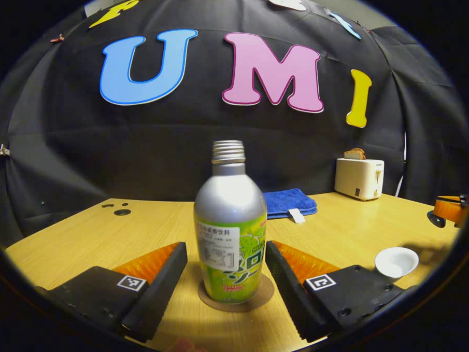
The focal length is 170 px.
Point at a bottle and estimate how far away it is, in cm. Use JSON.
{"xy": [229, 205], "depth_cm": 10.8}
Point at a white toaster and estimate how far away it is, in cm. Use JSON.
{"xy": [358, 179], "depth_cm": 46.2}
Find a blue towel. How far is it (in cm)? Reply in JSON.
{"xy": [286, 199], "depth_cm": 46.9}
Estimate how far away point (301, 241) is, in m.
0.276
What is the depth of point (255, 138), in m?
0.475
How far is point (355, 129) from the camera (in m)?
0.515
